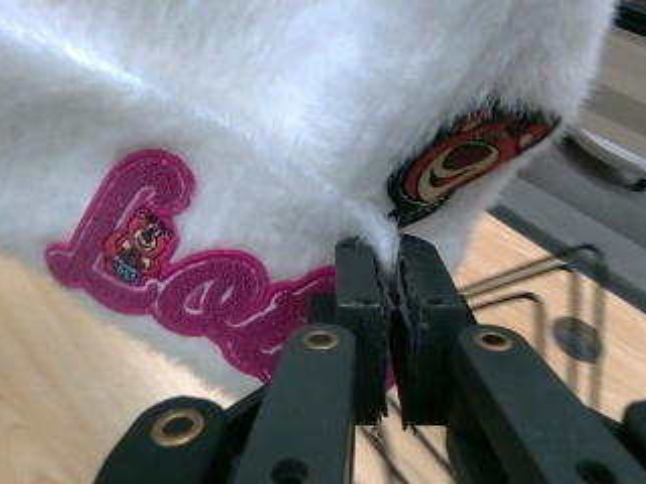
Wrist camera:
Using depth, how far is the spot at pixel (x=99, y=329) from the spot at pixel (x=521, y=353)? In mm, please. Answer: 368
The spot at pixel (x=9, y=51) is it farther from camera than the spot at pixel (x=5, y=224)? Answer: no
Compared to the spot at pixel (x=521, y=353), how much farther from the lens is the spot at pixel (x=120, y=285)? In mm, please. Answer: 61
